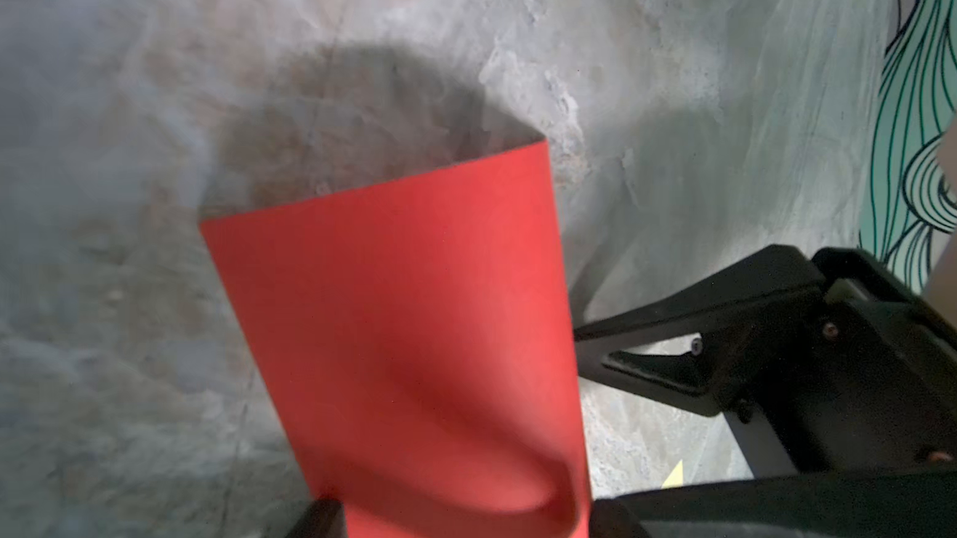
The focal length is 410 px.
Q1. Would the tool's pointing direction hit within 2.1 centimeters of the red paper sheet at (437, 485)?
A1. Yes.

